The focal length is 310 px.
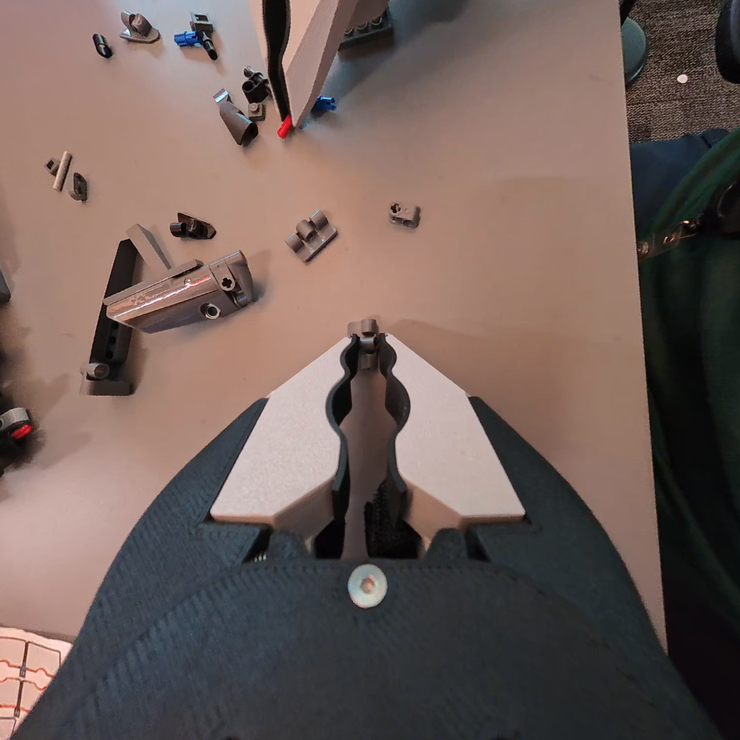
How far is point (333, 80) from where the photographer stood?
171 mm

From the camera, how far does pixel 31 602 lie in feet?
0.541

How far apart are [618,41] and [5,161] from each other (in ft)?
1.163

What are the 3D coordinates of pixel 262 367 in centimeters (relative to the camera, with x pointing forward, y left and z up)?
(16.2, 5.6, 0.1)

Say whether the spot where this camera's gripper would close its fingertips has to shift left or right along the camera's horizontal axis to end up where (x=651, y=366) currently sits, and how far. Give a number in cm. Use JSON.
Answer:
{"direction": "right", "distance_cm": 14.2}

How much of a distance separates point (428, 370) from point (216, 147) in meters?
0.180

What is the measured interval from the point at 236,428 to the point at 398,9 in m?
0.236

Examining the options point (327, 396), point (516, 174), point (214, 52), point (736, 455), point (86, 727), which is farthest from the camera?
point (214, 52)

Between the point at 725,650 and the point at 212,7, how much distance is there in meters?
0.478

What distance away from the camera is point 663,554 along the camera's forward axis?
17.8 centimetres

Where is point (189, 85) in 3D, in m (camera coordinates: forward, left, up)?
(0.182, 0.106, 0.167)

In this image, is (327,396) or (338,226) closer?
(327,396)

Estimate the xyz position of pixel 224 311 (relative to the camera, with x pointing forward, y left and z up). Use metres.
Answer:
(0.160, 0.075, 0.030)

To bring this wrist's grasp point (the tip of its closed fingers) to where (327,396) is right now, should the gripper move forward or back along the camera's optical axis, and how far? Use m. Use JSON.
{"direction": "back", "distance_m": 0.056}

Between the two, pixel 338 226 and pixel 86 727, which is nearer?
pixel 86 727

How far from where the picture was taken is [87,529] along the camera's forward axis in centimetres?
16.5

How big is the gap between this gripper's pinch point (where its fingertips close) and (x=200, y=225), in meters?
0.113

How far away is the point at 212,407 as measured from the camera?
163 millimetres

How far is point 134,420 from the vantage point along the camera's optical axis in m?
0.168

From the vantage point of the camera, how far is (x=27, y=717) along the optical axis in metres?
0.041

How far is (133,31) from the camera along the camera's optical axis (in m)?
0.188

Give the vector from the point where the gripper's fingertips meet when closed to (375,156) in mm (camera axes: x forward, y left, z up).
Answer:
(12, -3, 97)

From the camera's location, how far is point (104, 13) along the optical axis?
0.639 feet

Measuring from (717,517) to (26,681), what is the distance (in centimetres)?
34.6

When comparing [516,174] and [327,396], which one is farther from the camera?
[516,174]

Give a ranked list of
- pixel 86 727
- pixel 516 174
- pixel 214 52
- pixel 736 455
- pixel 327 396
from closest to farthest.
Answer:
pixel 86 727
pixel 327 396
pixel 736 455
pixel 516 174
pixel 214 52

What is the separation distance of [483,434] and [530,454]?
0.011m
